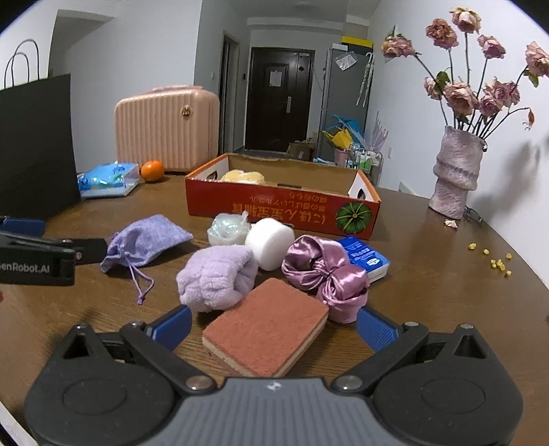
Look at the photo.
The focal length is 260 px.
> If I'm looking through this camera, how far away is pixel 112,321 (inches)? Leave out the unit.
8.7
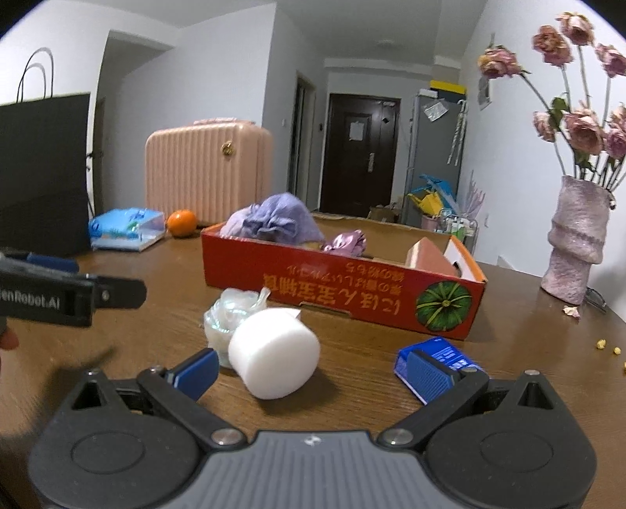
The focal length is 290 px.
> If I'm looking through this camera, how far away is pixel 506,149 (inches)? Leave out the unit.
51.3
